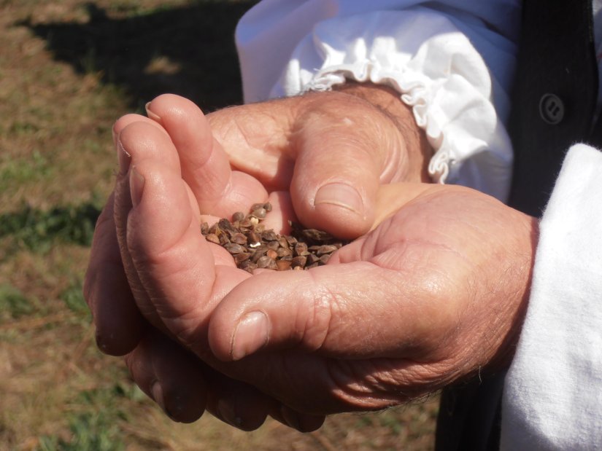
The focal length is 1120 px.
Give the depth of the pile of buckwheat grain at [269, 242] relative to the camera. 37.2 cm
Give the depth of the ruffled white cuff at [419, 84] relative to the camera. 41.5 cm
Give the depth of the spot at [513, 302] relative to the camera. 33.1 cm
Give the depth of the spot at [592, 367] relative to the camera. 30.6 cm
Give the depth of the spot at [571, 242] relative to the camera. 31.5 cm
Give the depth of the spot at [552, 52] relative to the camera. 37.6 cm
